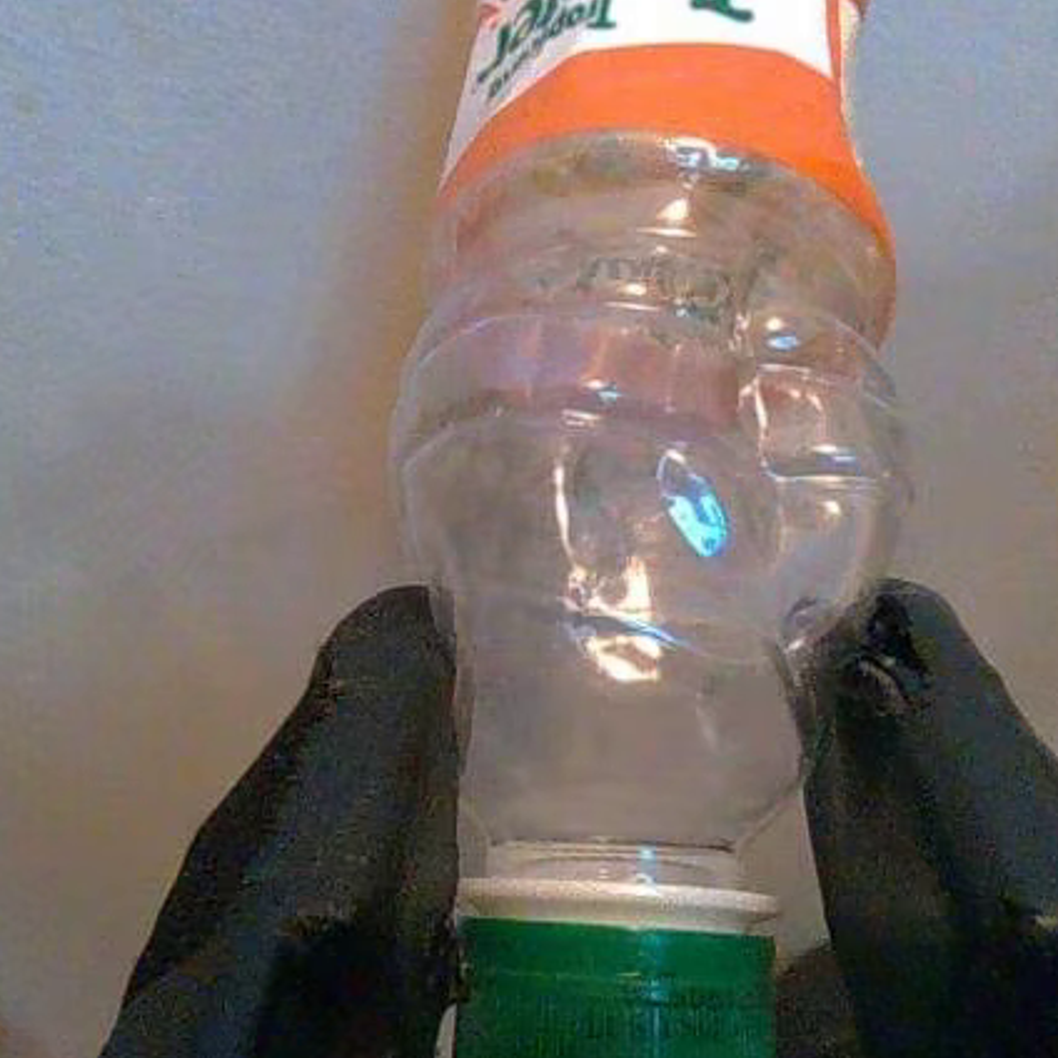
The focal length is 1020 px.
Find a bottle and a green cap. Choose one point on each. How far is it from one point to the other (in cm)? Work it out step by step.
Bottle: at (650, 442), depth ~ 8.8 cm
Green cap: at (605, 1041), depth ~ 7.8 cm
Gap across the image ~ 4.8 cm
Depth gap = 8.8 - 7.8 = 1.0 cm
Total distance = sqrt(gap across the image**2 + depth gap**2) = sqrt(4.8**2 + 1.0**2) = 4.9 cm
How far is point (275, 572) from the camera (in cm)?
25.9
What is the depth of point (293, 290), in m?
0.209
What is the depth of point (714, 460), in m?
0.089
